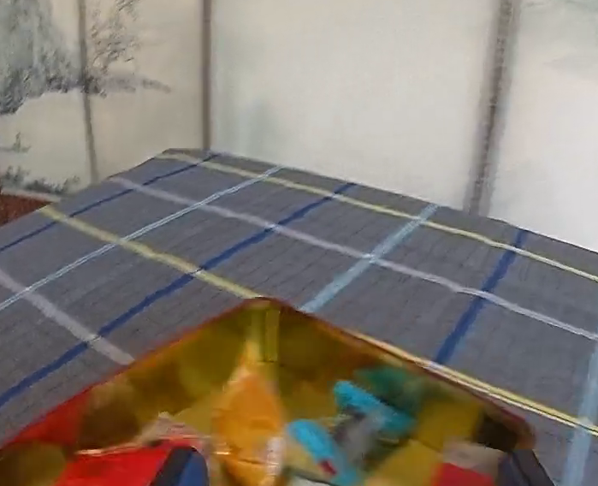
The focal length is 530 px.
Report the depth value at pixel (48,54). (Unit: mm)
1229 millimetres
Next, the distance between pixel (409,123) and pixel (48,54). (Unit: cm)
102.1 centimetres
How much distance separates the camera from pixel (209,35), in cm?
86.9 centimetres
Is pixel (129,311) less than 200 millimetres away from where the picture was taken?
no
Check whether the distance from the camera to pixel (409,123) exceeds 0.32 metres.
yes
